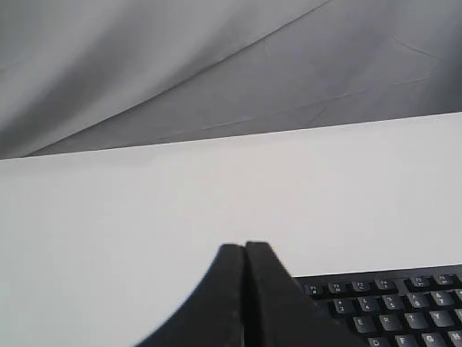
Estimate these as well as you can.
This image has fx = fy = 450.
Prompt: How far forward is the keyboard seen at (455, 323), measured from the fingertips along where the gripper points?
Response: 16.3 cm

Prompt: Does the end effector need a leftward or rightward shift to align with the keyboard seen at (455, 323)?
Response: right

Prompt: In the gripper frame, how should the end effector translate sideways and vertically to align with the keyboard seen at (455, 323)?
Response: right: 15.1 cm; down: 14.1 cm

